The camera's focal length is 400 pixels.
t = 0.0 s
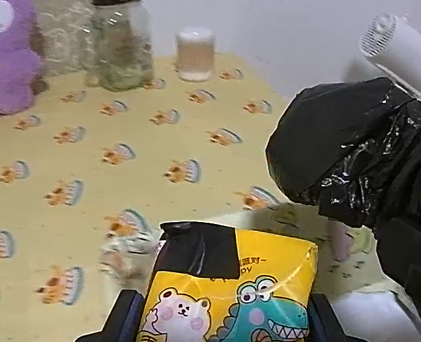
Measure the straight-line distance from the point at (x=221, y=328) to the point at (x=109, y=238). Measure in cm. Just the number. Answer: 23.5
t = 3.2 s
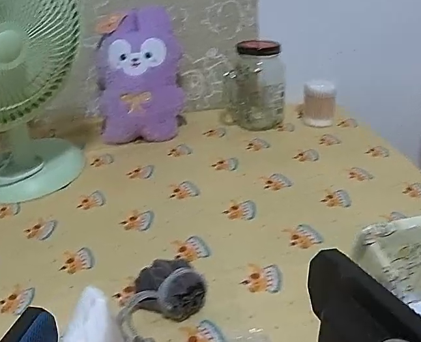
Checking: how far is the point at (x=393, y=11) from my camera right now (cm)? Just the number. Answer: 72.4
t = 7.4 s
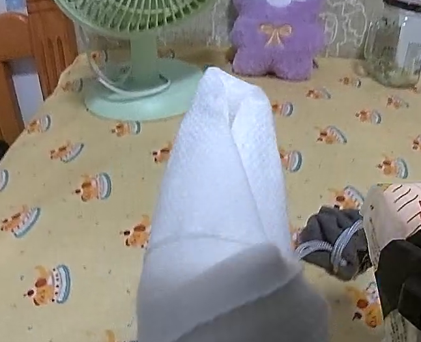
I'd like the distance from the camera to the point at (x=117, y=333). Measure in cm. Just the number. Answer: 23.9
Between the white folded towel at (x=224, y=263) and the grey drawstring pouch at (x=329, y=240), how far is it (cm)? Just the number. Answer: 23.0
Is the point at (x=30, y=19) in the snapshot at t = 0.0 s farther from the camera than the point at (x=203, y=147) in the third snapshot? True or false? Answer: true
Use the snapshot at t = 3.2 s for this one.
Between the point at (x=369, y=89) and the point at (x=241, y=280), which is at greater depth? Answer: point at (x=369, y=89)
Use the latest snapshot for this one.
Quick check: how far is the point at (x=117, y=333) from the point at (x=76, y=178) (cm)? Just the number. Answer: 18.1
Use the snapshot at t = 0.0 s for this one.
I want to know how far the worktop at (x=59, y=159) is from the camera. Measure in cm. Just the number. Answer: 41.6
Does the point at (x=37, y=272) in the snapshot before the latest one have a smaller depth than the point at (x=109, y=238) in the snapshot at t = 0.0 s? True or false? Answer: false
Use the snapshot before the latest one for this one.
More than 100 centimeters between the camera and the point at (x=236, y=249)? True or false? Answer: false
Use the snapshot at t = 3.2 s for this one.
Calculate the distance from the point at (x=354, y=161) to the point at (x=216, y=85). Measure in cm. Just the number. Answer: 30.5
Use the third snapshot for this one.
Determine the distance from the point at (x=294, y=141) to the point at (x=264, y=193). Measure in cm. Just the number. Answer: 36.2
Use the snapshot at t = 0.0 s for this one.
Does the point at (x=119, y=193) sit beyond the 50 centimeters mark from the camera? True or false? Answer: false
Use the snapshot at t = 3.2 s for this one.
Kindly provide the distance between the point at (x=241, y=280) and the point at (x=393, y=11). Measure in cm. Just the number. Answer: 66.9
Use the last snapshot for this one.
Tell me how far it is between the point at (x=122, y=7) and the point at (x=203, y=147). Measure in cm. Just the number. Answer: 32.3
